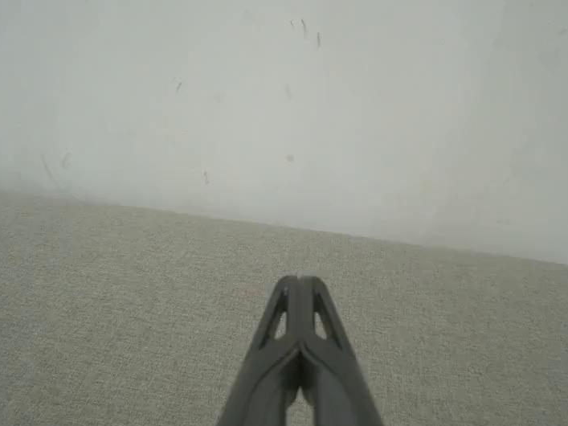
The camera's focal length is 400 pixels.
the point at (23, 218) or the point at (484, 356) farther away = The point at (23, 218)
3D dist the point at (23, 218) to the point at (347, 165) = 15.5 inches
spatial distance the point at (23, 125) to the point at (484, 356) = 26.5 inches
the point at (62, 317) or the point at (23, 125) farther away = The point at (23, 125)
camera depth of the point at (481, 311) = 13.4 inches
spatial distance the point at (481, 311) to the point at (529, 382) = 3.1 inches
